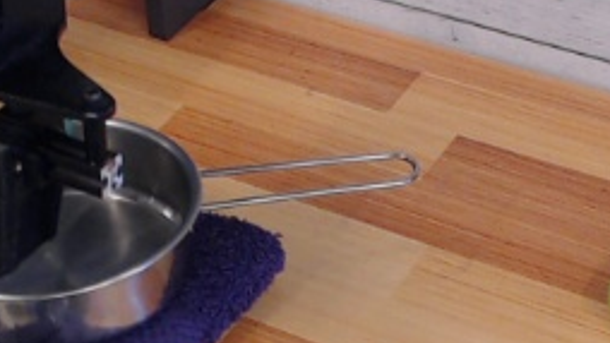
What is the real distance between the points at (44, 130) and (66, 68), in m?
0.019
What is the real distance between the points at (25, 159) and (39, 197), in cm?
3.2
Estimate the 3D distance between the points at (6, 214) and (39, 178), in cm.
1.4
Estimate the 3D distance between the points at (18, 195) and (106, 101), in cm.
4.1
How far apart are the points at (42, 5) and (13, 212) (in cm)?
6.0
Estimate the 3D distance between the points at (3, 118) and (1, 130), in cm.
0.3
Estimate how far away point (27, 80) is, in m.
0.404
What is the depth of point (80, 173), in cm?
41.0
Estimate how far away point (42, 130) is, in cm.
41.5
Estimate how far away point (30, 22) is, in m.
0.416
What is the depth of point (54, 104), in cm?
39.6
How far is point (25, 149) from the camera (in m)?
0.411
